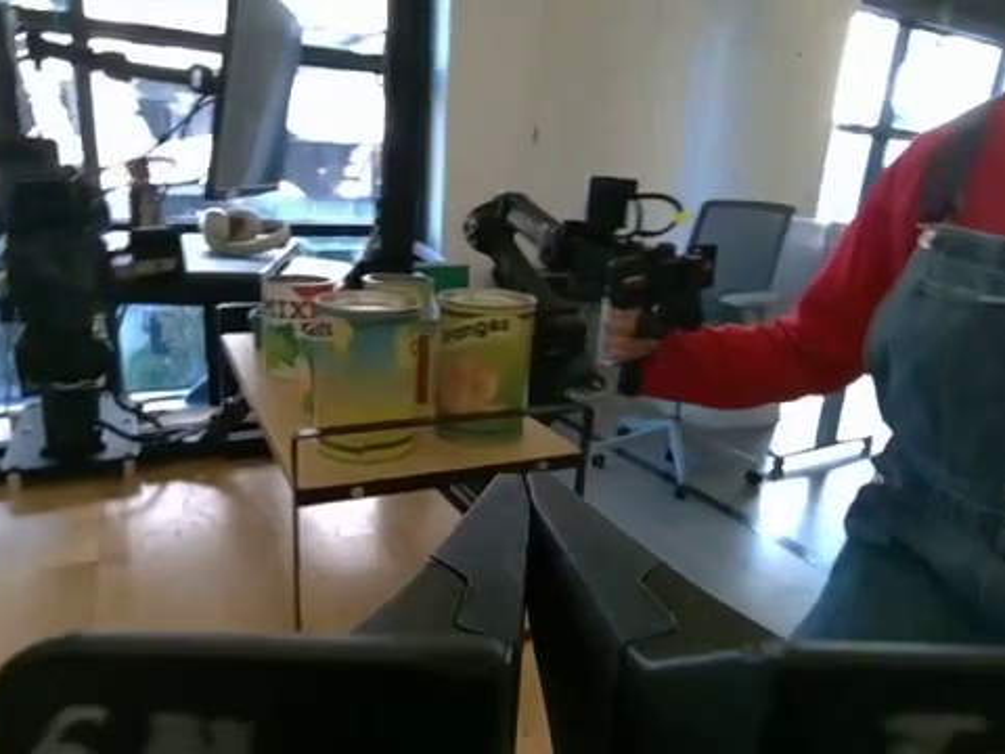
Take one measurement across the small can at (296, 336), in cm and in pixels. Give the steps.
True span: about 9.1 cm
Edges: (294, 378), (299, 276)
Span in pixels = sqrt((299 - 294)^2 + (378 - 276)^2) = 102 px
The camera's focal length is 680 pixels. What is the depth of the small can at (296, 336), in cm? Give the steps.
Distance = focal length * true span / span in pixels = 680 * 9.1 / 102 = 60.7 cm
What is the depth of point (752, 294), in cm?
245.5
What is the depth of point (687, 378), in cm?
63.9
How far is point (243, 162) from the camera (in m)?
1.138
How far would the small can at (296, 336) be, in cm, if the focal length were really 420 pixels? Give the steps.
Distance = focal length * true span / span in pixels = 420 * 9.1 / 102 = 37.5 cm
